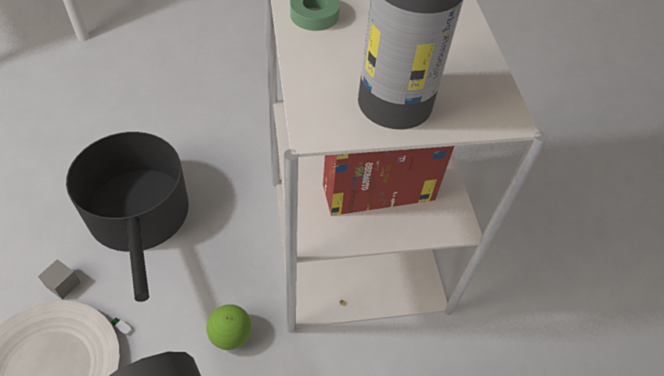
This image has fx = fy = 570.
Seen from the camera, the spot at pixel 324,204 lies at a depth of 85.5 cm.
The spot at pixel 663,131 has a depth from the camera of 132.3 cm.
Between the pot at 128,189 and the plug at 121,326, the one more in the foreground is the plug.
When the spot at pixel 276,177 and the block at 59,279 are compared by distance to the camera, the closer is the block at 59,279.
